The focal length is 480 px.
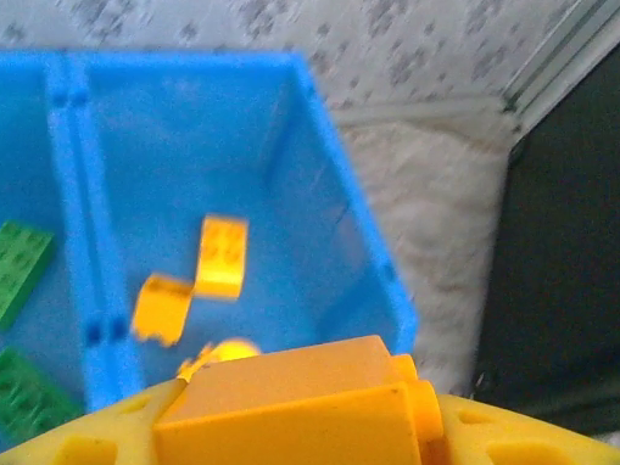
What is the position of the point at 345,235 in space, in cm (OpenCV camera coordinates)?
(2.2, 0.2, 29.9)

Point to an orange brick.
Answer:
(274,423)

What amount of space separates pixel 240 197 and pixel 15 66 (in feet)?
0.59

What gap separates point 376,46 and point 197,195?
223mm

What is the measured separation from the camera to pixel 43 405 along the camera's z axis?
25.9 centimetres

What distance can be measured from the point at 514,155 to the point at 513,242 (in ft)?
0.42

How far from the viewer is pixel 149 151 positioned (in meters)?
0.34

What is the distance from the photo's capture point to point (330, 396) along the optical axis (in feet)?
0.23

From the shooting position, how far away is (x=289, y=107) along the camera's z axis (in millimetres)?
347

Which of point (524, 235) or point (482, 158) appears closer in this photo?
point (524, 235)

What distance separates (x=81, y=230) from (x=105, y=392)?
7.8 centimetres

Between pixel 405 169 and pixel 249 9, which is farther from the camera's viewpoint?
pixel 405 169

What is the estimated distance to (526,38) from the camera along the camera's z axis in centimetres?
52.9

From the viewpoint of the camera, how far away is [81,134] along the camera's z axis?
0.25 m

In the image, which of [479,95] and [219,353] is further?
[479,95]

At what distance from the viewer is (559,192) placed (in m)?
0.37

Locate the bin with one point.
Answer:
(350, 245)

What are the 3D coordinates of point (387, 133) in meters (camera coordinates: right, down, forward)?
(0.079, -0.101, 0.488)

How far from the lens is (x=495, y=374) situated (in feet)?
1.08
